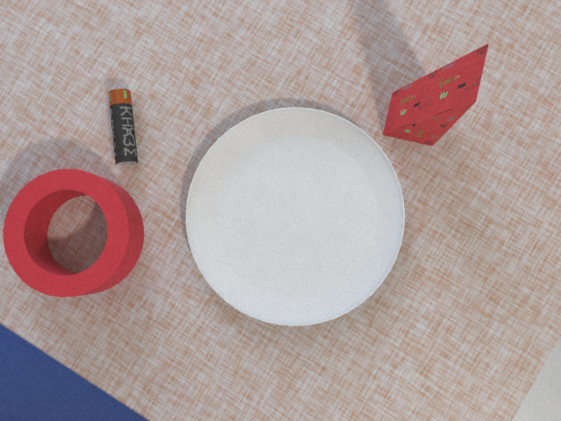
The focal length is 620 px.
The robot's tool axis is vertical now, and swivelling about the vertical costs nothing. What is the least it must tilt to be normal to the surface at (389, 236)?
Around 26°.
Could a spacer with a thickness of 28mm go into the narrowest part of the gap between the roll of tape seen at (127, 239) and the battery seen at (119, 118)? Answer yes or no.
No.
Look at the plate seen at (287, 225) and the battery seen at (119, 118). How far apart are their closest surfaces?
Around 57mm.
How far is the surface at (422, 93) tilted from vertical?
Around 16°.
